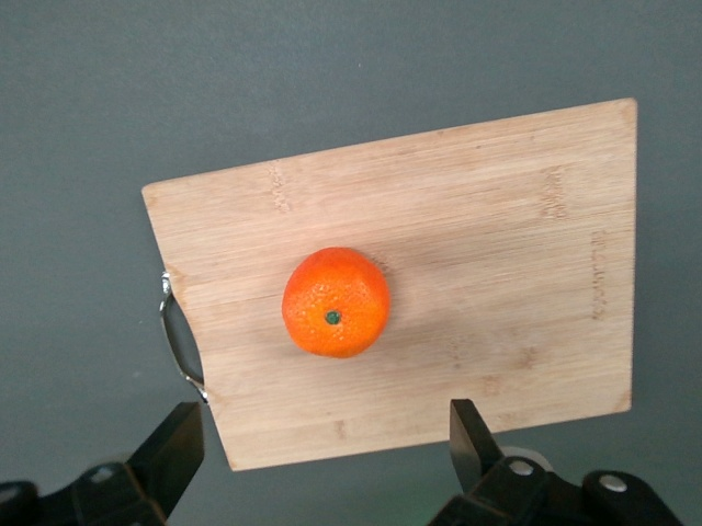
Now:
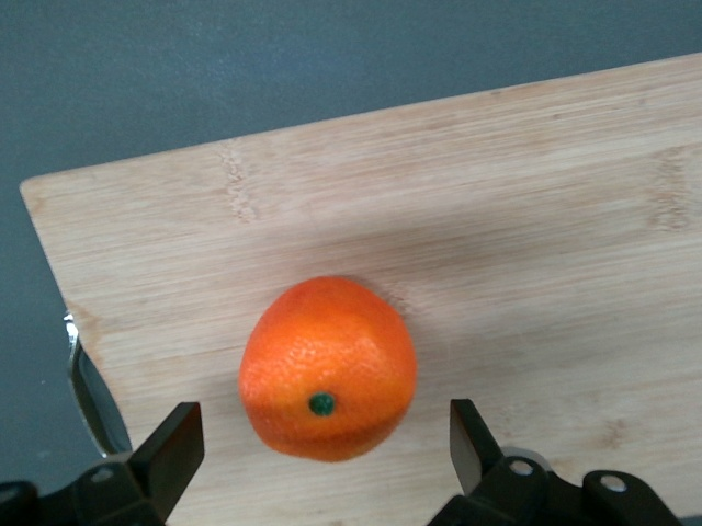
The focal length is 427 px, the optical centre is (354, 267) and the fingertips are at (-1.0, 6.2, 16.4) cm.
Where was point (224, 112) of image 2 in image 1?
[269, 142]
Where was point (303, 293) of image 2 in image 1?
[320, 255]
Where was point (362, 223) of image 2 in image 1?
[357, 213]
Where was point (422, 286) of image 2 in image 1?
[396, 254]
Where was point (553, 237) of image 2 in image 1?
[480, 223]
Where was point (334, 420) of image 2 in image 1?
[339, 326]
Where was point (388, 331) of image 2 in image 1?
[372, 276]
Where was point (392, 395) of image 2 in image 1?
[373, 312]
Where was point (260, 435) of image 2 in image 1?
[294, 340]
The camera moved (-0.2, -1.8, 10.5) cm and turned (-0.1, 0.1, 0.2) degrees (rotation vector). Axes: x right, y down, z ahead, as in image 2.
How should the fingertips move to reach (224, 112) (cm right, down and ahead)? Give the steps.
In image 1: (269, 142)
Lens distortion: small
Corrected for the turn = (269, 142) rotated by (0.1, -0.1, -0.2) degrees = (268, 141)
Disparity in x = 268 - 224 = 44 px
Pixels from centre = 268 - 354 = -86 px
Depth = (focal length · move right - pixels from centre · move ahead) / disparity = (427 · (-0.2) - (-86) · 10.5) / 44 = (-85.4 - (-903)) / 44 = 817.6 / 44 = 18.6 cm
Right of the camera = (x - centre x) · depth / focal length = (224 - 354) · 18.6 / 427 = -5.7 cm
Down from the camera = (y - centre y) · depth / focal length = (112 - 267) · 18.6 / 427 = -6.8 cm
From the fingertips = (right, down, depth) - fingertips = (-5.7, -6.8, 18.6) - (-1.0, 6.2, 16.4) = (-4.7, -13.0, 2.2) cm
Between the fingers? no
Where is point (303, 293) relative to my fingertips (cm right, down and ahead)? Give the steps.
In image 1: (320, 255)
Lens distortion: small
Corrected for the turn = (320, 255) rotated by (0.1, -0.1, -0.2) degrees = (319, 254)
Disparity in y = 254 - 293 = -39 px
Pixels from centre = 254 - 267 = -13 px
Depth = (focal length · move down - pixels from centre · move ahead) / disparity = (427 · (-1.8) - (-13) · 10.5) / (-39) = (-768.6 - (-136.5)) / (-39) = -632.1 / (-39) = 16.2 cm
Right of the camera = (x - centre x) · depth / focal length = (303 - 354) · 16.2 / 427 = -1.9 cm
Down from the camera = (y - centre y) · depth / focal length = (293 - 267) · 16.2 / 427 = 1.0 cm
From the fingertips = (right, down, depth) - fingertips = (-1.9, 1.0, 16.2) - (-1.0, 6.2, 16.4) = (-0.9, -5.2, -0.2) cm
Between the fingers? no
